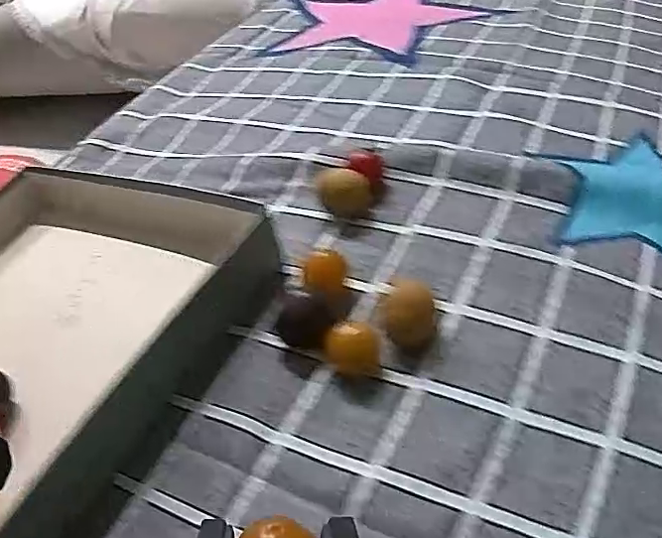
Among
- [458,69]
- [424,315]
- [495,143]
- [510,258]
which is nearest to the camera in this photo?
[424,315]

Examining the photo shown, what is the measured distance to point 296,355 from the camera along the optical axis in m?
0.255

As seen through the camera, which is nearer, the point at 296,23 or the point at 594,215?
the point at 594,215

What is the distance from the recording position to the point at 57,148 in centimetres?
175.1

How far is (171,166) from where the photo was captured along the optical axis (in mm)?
395

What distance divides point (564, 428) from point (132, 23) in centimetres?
140.8

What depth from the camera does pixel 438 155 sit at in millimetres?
335

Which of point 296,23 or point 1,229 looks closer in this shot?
point 1,229

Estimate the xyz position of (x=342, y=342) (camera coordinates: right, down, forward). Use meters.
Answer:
(0.005, 0.029, 0.236)

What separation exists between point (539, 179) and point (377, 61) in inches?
8.01

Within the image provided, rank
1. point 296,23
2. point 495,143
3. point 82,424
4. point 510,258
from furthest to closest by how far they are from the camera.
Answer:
point 296,23 → point 495,143 → point 510,258 → point 82,424

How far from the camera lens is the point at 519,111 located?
0.375 metres

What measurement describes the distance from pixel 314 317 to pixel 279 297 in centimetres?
3.8

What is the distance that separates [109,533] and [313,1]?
55.4 centimetres

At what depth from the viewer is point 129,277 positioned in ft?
1.021

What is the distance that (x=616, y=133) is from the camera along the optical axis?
34.6 cm

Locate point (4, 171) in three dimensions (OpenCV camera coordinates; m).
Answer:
(-0.538, -0.185, 0.917)

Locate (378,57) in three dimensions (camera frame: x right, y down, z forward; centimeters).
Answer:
(4.0, -17.0, 46.7)

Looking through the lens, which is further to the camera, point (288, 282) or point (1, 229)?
point (1, 229)

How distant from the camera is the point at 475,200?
1.030 feet

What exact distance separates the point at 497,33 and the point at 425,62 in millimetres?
85

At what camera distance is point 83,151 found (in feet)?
1.424

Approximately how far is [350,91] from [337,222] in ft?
0.505
